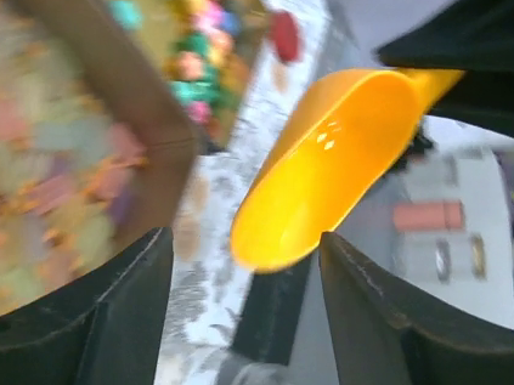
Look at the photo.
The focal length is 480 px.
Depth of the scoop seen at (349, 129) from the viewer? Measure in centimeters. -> Around 22.8 cm.
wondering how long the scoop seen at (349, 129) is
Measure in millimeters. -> My estimate is 109 mm.
